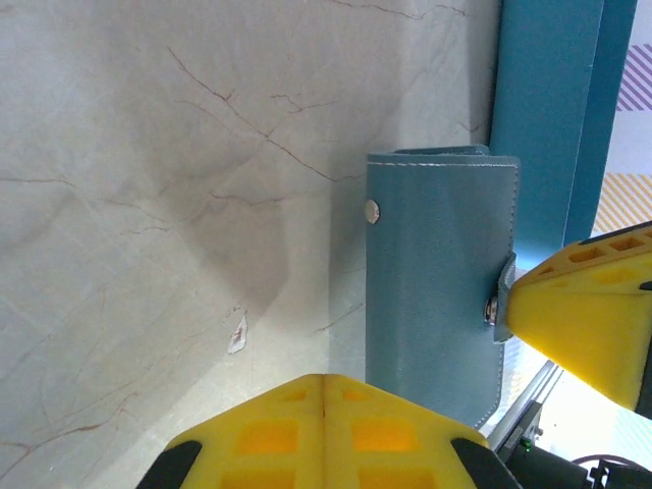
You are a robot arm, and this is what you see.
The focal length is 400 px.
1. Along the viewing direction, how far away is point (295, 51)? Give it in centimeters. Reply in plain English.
Depth: 10.4 cm.
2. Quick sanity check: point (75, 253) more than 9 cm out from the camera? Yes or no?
No
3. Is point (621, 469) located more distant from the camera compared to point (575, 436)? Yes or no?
No
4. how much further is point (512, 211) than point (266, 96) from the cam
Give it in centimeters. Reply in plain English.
Looks like 3.8 cm.
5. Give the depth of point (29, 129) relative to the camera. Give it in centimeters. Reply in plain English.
Roughly 6.5 cm.
